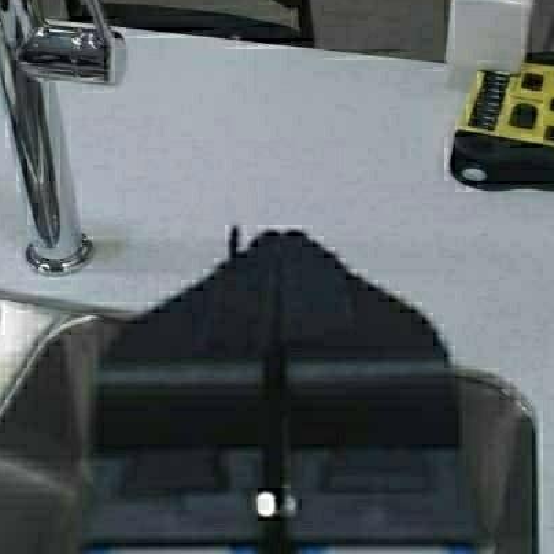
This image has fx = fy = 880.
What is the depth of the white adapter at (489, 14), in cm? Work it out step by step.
Real size ~ 8.7 cm
Opposite edges: (448, 11), (530, 18)
Apparent size = sqrt((530 - 448)**2 + (18 - 11)**2) = 82 px
Depth = focal length * real size / apparent size = 880 * 8.7 / 82 = 93.4 cm
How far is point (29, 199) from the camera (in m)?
0.667
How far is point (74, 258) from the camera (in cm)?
70.5
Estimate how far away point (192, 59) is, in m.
1.012
